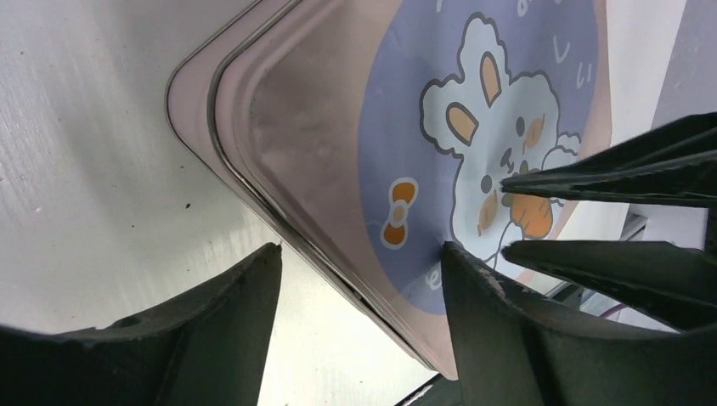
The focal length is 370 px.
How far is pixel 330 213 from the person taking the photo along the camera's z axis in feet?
0.345

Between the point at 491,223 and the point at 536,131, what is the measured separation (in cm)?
5.0

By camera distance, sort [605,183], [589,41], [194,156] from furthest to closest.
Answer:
[589,41], [194,156], [605,183]

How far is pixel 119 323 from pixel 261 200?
41mm

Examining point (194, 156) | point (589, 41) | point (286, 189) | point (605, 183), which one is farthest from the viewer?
point (589, 41)

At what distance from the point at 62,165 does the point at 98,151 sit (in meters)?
0.011

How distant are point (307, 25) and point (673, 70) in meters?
0.579

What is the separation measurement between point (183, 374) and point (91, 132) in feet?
0.309

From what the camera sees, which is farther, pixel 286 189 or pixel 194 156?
pixel 194 156

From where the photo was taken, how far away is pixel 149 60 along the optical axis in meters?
0.124

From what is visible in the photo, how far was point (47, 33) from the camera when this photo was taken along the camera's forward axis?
4.26 inches

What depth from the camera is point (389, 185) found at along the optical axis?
120 mm

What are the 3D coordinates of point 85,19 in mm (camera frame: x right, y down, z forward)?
(-83, -56, 112)

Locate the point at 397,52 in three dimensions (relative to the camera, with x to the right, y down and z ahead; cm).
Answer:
(1.1, -4.4, 10.7)

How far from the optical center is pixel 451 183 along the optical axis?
0.464 ft

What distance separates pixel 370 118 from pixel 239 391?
0.275 feet

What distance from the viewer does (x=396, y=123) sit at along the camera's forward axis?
0.115 meters

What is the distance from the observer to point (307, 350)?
0.209 metres

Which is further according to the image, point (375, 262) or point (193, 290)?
point (375, 262)

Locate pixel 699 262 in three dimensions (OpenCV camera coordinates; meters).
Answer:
(0.115, 0.020, 0.121)

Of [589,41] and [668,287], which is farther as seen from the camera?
[589,41]

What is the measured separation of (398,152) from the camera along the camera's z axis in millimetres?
119

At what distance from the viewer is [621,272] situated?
0.120 meters
